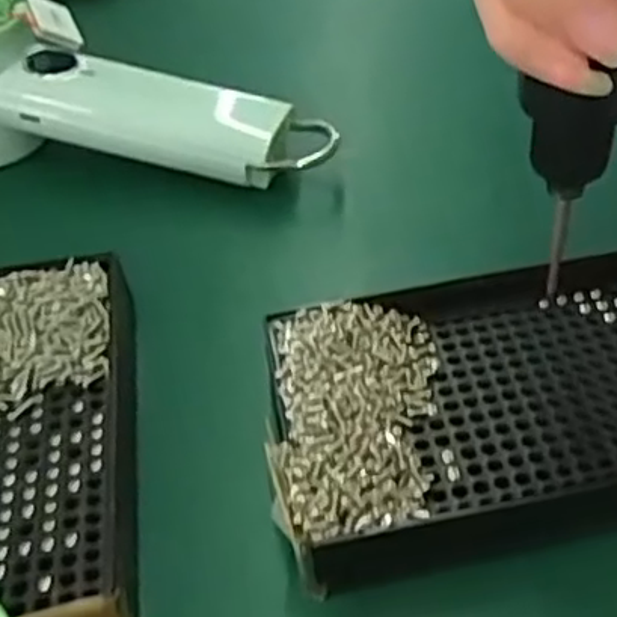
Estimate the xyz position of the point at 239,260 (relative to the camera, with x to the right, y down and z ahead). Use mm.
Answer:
(-28, -19, 368)

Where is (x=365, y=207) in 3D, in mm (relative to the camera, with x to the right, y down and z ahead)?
(25, -43, 383)

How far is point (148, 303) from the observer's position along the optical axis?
0.358m

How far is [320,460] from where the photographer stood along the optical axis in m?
0.239

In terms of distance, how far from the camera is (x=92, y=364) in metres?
0.289

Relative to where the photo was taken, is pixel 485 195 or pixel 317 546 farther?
pixel 485 195

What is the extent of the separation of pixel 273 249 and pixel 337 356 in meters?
0.114

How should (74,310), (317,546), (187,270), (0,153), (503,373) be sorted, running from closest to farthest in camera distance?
(317,546)
(503,373)
(74,310)
(187,270)
(0,153)

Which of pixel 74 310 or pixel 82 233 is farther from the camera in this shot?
pixel 82 233

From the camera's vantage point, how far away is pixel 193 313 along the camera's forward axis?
14.20 inches

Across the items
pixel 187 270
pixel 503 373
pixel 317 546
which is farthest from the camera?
pixel 187 270

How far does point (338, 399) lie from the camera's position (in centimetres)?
25.4

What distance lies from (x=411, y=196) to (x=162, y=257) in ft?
0.364

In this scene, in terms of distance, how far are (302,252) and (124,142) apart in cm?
8.5

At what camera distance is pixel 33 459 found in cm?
26.5

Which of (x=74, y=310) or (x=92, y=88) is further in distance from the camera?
(x=92, y=88)

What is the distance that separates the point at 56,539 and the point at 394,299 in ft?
0.409

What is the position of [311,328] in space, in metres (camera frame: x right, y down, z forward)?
(0.001, 0.006, 0.278)

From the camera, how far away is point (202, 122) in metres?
0.367

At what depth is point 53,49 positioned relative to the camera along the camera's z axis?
39.0 cm

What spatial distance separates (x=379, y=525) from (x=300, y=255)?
16.6 cm

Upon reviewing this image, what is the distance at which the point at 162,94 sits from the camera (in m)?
0.381

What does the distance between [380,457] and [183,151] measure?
18.0 cm
